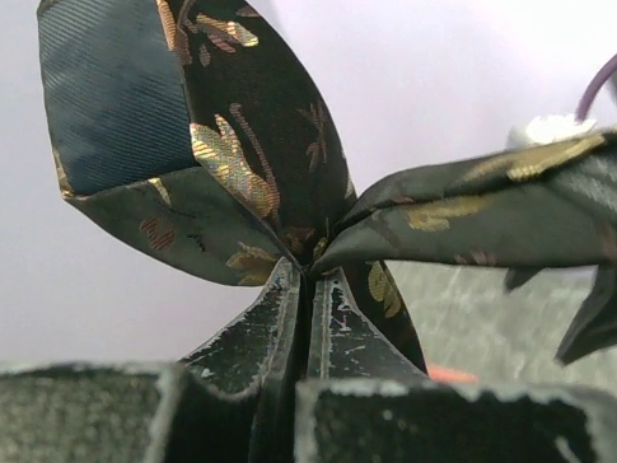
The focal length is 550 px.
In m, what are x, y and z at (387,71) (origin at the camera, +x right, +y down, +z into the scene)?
(0.124, -0.250, 0.846)

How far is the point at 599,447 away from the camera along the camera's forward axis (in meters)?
0.03

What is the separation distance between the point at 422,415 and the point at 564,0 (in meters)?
0.74

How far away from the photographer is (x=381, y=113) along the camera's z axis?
2.987ft

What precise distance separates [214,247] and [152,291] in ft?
2.13

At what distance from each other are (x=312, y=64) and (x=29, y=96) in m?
0.46

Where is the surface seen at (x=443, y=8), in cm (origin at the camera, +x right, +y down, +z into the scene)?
(18.5, -30.5, 72.9)

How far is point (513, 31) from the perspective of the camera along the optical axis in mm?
700

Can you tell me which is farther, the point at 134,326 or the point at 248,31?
the point at 134,326

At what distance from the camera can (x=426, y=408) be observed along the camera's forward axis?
33mm

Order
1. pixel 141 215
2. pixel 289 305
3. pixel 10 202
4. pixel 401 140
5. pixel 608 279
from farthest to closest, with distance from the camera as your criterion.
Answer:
pixel 401 140 > pixel 10 202 > pixel 608 279 > pixel 141 215 > pixel 289 305

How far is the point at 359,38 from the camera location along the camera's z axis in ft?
2.73

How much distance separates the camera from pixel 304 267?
13.3 cm

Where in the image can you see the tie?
[233,153]

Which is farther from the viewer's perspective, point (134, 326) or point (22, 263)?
point (134, 326)

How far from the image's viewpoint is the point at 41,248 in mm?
636

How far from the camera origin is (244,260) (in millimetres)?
140

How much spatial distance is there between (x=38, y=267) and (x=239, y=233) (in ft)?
1.91
